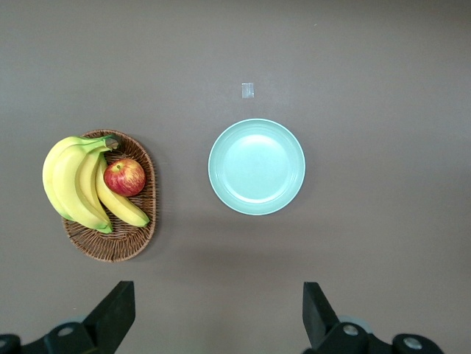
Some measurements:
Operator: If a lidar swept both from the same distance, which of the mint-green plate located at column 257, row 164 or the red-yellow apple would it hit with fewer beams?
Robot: the red-yellow apple
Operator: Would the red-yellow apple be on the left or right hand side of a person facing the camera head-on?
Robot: right
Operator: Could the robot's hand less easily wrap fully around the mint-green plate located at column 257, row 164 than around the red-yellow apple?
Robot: yes
